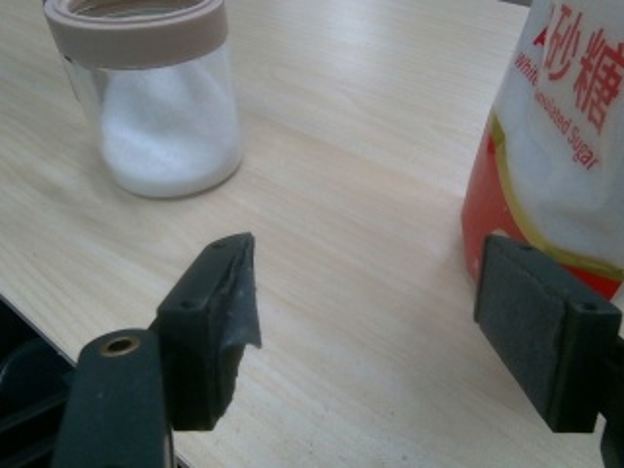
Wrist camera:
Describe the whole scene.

A black two-fingered gripper is open over a light wood-grain table. A clear jar holding a white substance stands at the upper left, and a red and white package of white sugar stands at the right.

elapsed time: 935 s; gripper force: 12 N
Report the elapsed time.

935 s

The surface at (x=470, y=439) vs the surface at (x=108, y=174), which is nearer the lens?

the surface at (x=470, y=439)

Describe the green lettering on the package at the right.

The lettering on that package is red, not green, and includes Chinese characters and English words.

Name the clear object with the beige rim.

A jar of white powder or granules

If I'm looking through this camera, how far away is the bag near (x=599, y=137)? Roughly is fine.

about 11cm

